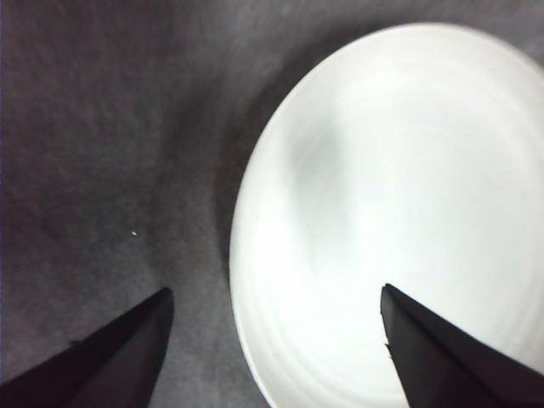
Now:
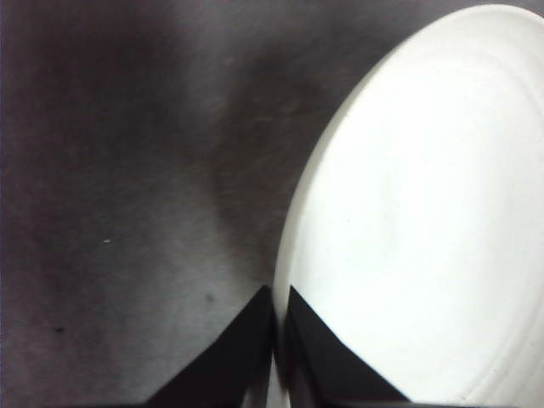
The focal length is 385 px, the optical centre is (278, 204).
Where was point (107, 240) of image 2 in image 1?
[134, 233]
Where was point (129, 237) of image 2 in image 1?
[161, 229]
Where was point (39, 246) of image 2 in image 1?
[49, 238]
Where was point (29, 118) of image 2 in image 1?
[38, 71]
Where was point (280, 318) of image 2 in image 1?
on the gripper
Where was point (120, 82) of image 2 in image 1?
[154, 28]
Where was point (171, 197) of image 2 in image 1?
[213, 181]
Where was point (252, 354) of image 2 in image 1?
on the gripper
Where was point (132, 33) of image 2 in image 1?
out of view
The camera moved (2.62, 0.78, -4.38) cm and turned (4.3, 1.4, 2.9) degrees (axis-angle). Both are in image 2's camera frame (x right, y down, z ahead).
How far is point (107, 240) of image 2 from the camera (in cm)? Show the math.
Same point in image 1: (134, 233)
Lens distortion: small
With the camera's turn undone = (134, 233) rotated by (-4.3, -1.4, -2.9) degrees = (124, 270)
Parallax in y = 270 − 240 = 30 px
Pixels from centre = 270 − 204 = 66 px
Depth = (focal length × move down − pixels from centre × move ahead) / parallax = (385 × 0.78 − 66 × (-4.38)) / 30 = (300.3 − (-289.08)) / 30 = 589.38 / 30 = 19.6 cm
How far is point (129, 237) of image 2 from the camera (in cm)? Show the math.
Same point in image 1: (161, 229)
Lens distortion: small
With the camera's turn undone = (161, 229) rotated by (-4.3, -1.4, -2.9) degrees = (152, 265)
Parallax in y = 265 − 237 = 28 px
Pixels from centre = 265 − 204 = 61 px
Depth = (focal length × move down − pixels from centre × move ahead) / parallax = (385 × 0.78 − 61 × (-4.38)) / 28 = (300.3 − (-267.18)) / 28 = 567.48 / 28 = 20.3 cm
